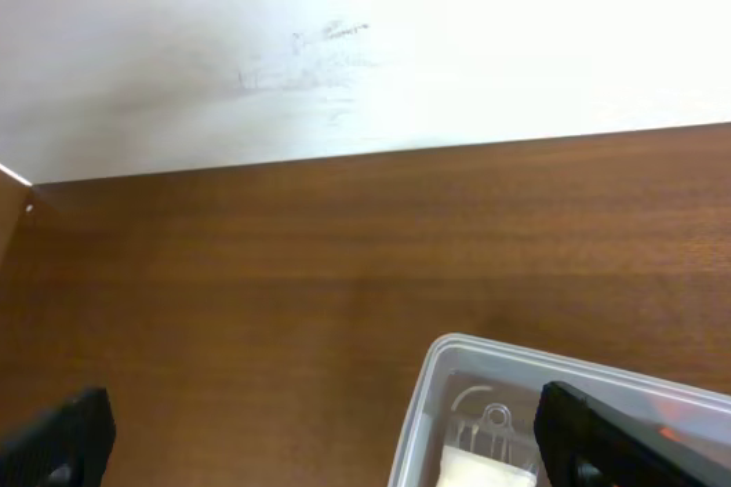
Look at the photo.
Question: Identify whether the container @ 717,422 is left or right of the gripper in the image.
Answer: Looks like right.

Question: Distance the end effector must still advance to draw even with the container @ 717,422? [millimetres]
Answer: 171 millimetres more.

